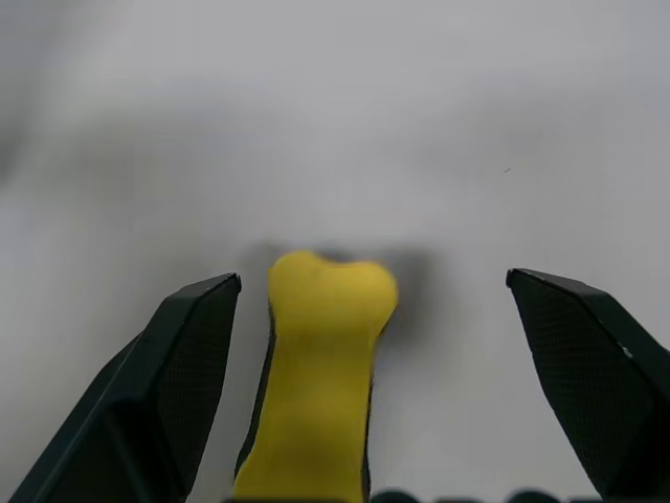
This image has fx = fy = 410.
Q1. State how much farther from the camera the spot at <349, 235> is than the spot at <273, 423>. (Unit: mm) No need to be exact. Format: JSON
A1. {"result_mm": 32}

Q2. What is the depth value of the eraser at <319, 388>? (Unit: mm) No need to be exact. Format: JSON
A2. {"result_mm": 98}

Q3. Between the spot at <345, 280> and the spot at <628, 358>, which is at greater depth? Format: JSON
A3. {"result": "spot at <345, 280>"}

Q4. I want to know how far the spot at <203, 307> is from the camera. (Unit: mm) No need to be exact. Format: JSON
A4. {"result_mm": 78}

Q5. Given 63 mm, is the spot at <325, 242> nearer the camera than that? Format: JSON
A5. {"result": false}

